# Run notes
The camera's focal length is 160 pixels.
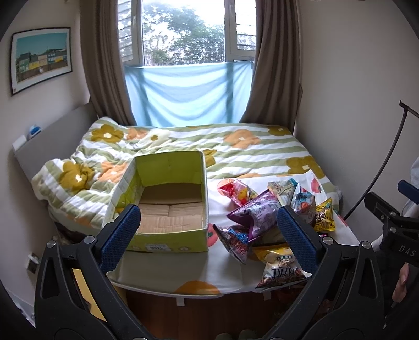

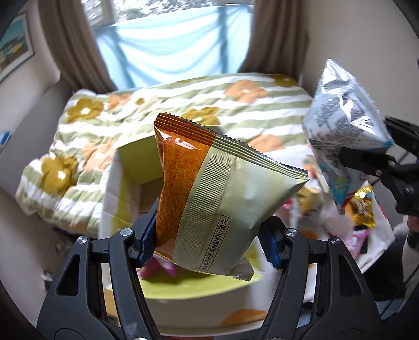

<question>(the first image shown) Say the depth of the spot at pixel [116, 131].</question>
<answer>127.1 cm</answer>
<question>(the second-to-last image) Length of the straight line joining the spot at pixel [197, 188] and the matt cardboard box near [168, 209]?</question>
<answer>13.0 cm</answer>
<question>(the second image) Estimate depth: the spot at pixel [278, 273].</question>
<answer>25.2 cm</answer>
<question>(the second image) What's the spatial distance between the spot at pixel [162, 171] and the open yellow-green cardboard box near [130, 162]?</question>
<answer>8.7 cm</answer>
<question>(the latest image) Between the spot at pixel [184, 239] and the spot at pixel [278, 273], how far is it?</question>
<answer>29.6 cm</answer>
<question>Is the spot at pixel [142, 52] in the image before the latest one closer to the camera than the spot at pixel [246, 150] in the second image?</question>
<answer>no</answer>
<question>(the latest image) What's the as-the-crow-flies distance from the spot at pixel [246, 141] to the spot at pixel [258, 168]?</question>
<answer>64.7 cm</answer>
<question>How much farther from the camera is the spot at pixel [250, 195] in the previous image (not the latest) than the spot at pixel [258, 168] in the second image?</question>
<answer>34.8 cm</answer>
